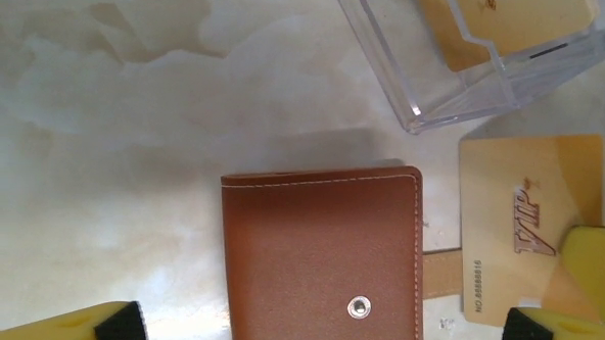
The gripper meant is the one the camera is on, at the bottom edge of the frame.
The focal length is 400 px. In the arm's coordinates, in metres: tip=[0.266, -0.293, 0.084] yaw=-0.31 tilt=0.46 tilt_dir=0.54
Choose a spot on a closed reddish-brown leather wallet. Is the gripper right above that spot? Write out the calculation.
Closed reddish-brown leather wallet: pixel (322, 287)
Where the gripper would land: (277, 257)
Offset right in the image ≈ 0.018 m
Offset up in the image ≈ -0.012 m
Image right, in the arm's axes = (cos(yaw), sin(yaw)) = (cos(-0.31), sin(-0.31)) = (0.952, -0.305)
Image up, in the arm's axes = (-sin(yaw), cos(yaw)) = (0.305, 0.952)
Move = offset right * image right + offset up * image up = 0.018 * (0.952, -0.305) + (-0.012) * (0.305, 0.952) = (0.013, -0.017) m
Target = tip + move = (0.266, -0.293) + (0.013, -0.017) = (0.279, -0.310) m
Distance to move = sqrt(0.013^2 + (-0.017)^2) = 0.021 m
Lined up (within 0.02 m)? 0.021 >= 0.02, so no
